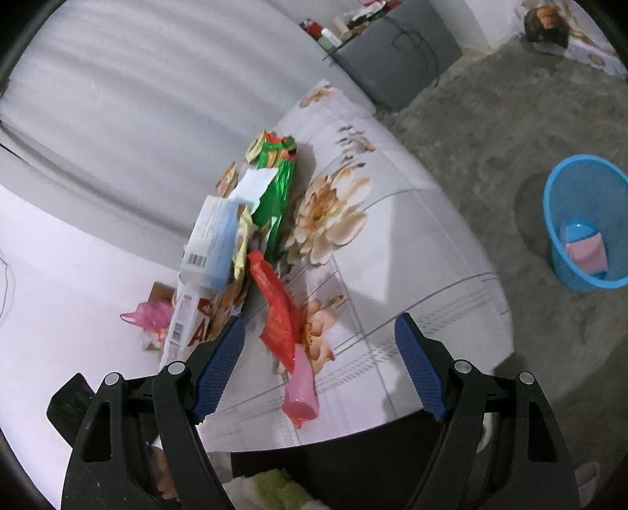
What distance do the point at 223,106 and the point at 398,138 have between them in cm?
77.8

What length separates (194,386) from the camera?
2.65 inches

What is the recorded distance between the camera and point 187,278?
0.301 m

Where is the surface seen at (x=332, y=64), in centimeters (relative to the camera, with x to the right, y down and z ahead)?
(5.2, -84.3, 79.9)

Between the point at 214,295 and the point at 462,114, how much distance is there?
96.4 centimetres

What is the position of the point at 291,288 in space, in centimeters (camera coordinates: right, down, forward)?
(-2.9, 3.0, 24.1)

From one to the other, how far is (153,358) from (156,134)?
1.423 m

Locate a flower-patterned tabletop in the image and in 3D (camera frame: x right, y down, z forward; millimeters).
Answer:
(412, 220), at (73, -30, 180)

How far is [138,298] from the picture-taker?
51.03 inches

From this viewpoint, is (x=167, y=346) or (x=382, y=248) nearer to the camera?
(x=382, y=248)

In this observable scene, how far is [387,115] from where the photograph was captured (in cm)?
95.0

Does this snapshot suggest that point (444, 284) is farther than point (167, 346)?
No

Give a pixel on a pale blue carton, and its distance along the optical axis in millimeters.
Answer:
(214, 239), 334 millimeters

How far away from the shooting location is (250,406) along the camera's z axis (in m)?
0.228

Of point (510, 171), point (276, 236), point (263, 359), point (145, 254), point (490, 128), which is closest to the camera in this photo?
point (263, 359)

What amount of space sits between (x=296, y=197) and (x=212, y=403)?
0.849ft

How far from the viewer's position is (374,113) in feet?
3.354

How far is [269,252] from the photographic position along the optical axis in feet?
0.883

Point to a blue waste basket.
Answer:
(585,224)

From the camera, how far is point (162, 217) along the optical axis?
119.3 centimetres
